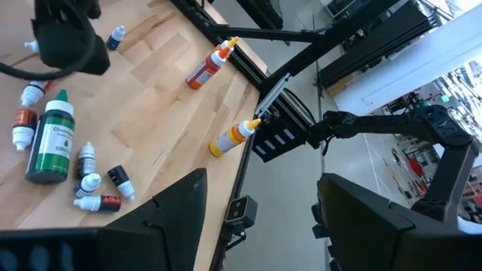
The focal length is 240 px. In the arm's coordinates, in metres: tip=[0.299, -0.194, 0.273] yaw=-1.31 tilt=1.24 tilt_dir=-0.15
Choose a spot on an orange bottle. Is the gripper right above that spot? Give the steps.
Orange bottle: at (208, 68)
Spot straight below the gripper: (52, 269)
Error right in the image ~ 0.085 m
Error up in the image ~ 0.358 m
Image right, in the arm's axes = (cos(yaw), sin(yaw)) = (cos(-1.31), sin(-1.31)) = (0.258, -0.966)
Image up, in the arm's axes = (-sin(yaw), cos(yaw)) = (0.966, 0.258)
Move = error right * image right + error up * image up = 0.085 * (0.258, -0.966) + 0.358 * (0.966, 0.258) = (0.368, 0.010) m
Target = tip + move = (0.299, -0.194) + (0.368, 0.010) = (0.667, -0.184) m
Distance to move = sqrt(0.368**2 + 0.010**2) = 0.368 m
Lined up (within 0.02 m)? 0.368 >= 0.02, so no
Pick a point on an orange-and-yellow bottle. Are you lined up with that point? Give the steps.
Orange-and-yellow bottle: at (235, 136)
Spot straight below the gripper: (52, 269)
Error right in the image ~ 0.164 m
Error up in the image ~ 0.231 m
Image right, in the arm's axes = (cos(yaw), sin(yaw)) = (cos(-1.31), sin(-1.31)) = (0.258, -0.966)
Image up, in the arm's axes = (-sin(yaw), cos(yaw)) = (0.966, 0.258)
Move = error right * image right + error up * image up = 0.164 * (0.258, -0.966) + 0.231 * (0.966, 0.258) = (0.265, -0.099) m
Target = tip + move = (0.299, -0.194) + (0.265, -0.099) = (0.564, -0.293) m
Distance to move = sqrt(0.265**2 + (-0.099)**2) = 0.283 m
Lined up (within 0.02 m)? 0.283 >= 0.02, so no
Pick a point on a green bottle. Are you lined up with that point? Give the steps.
Green bottle: at (47, 168)
Spot straight below the gripper: (52, 269)
Error right in the image ~ -0.052 m
Error up in the image ~ 0.080 m
Image right, in the arm's axes = (cos(yaw), sin(yaw)) = (cos(-1.31), sin(-1.31)) = (0.258, -0.966)
Image up, in the arm's axes = (-sin(yaw), cos(yaw)) = (0.966, 0.258)
Move = error right * image right + error up * image up = -0.052 * (0.258, -0.966) + 0.080 * (0.966, 0.258) = (0.064, 0.071) m
Target = tip + move = (0.299, -0.194) + (0.064, 0.071) = (0.363, -0.123) m
Distance to move = sqrt(0.064**2 + 0.071**2) = 0.096 m
Lined up (within 0.02 m)? 0.096 >= 0.02, so no
